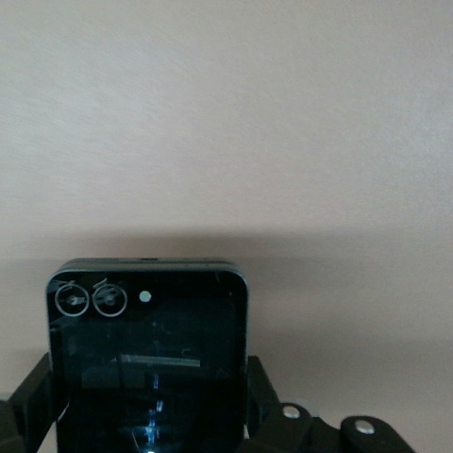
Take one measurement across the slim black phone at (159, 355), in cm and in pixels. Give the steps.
Real size ≈ 7.0 cm
Edge pixels: (50, 355), (245, 355)
Size in the image = 245 - 50 = 195 px
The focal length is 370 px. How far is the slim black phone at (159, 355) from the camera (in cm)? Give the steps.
Depth = focal length × real size / size in the image = 370 × 7.0 / 195 = 13.3 cm
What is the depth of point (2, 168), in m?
0.173
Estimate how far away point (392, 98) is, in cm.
17.5
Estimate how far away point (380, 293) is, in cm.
18.8
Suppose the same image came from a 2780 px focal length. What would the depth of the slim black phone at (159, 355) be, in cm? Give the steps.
Depth = focal length × real size / size in the image = 2780 × 7.0 / 195 = 99.8 cm
